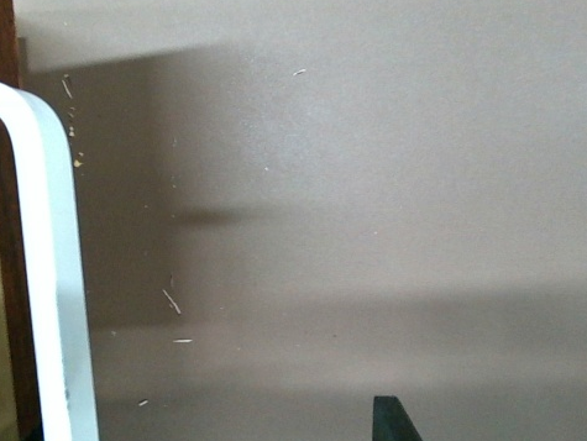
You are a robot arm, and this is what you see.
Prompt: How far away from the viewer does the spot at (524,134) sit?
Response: 25.1 cm

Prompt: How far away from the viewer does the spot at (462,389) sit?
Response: 26.2 cm

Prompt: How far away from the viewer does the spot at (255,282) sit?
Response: 27.2 cm

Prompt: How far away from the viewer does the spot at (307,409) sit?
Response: 27.3 cm

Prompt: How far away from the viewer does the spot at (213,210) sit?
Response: 27.2 cm

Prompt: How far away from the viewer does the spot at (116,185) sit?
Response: 27.8 cm

